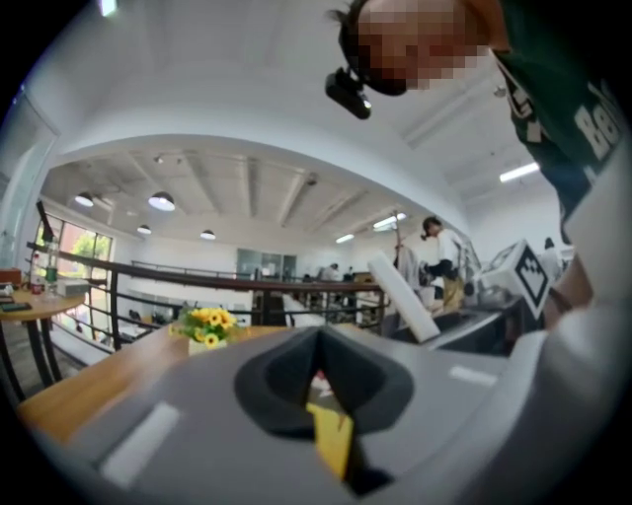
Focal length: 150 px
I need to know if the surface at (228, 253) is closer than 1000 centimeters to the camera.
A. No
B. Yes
B. Yes
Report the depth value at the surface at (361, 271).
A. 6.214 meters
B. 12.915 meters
A. 6.214 meters
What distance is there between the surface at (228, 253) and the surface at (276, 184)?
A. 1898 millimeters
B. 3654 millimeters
B. 3654 millimeters
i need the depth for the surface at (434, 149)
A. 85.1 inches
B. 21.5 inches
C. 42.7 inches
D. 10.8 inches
A. 85.1 inches
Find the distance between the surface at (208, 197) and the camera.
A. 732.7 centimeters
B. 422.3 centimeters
B. 422.3 centimeters
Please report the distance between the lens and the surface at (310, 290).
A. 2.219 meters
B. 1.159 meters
B. 1.159 meters
